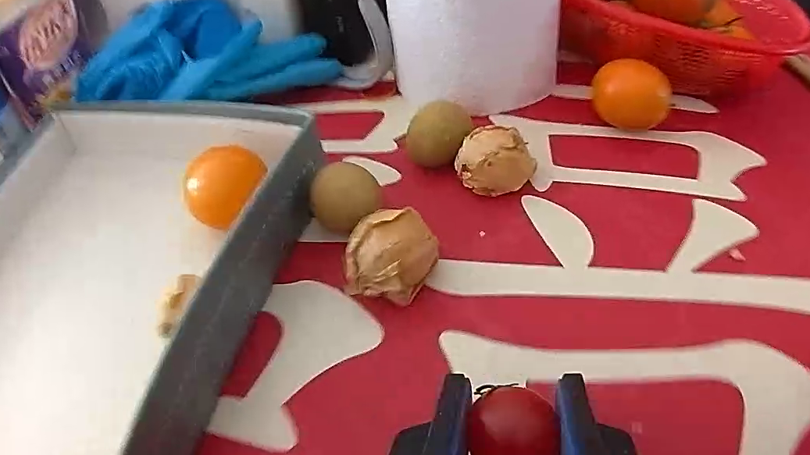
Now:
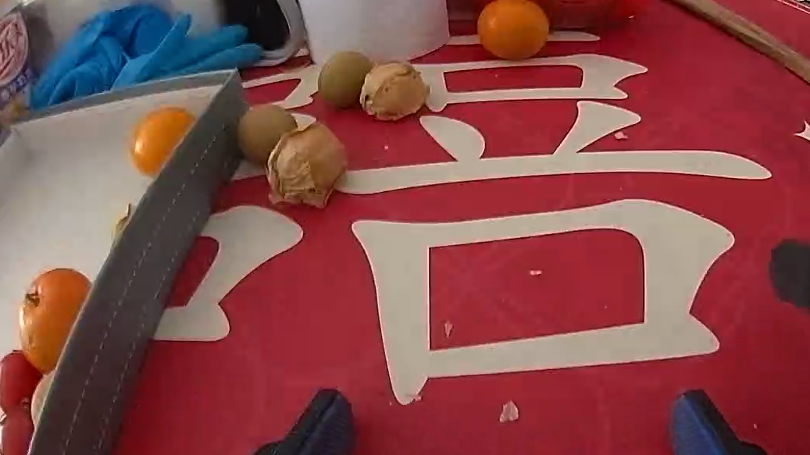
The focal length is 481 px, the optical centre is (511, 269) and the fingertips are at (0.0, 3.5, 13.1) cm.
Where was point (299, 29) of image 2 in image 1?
[387, 53]
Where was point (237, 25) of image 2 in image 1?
[314, 35]
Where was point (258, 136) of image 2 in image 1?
[335, 199]
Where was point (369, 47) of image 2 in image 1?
[468, 94]
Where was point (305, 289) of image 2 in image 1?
[382, 407]
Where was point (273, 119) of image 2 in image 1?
[353, 176]
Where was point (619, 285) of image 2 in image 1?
[717, 448]
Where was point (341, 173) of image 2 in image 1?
[432, 267]
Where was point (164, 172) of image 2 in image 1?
[232, 238]
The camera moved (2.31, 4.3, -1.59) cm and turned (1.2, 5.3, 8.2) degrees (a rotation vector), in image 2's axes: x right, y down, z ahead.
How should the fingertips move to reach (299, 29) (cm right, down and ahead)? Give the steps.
Same point in image 1: (387, 53)
Lens distortion: too large to triangulate
Depth by eye ≈ 22.0 cm
Right of the camera ≈ -11.5 cm
Down from the camera ≈ -13.1 cm
From the fingertips = (right, down, depth) - fingertips = (-11.5, -13.1, 22.0) - (0.0, 3.5, 13.1) = (-11.5, -16.6, 8.9) cm
Between the fingers? no
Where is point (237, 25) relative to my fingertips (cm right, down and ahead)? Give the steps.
Same point in image 1: (314, 35)
Lens distortion: too large to triangulate
Depth by eye ≈ 22.2 cm
Right of the camera ≈ -16.1 cm
Down from the camera ≈ -14.4 cm
From the fingertips = (right, down, depth) - fingertips = (-16.1, -14.4, 22.2) - (0.0, 3.5, 13.1) = (-16.1, -17.9, 9.1) cm
Between the fingers? no
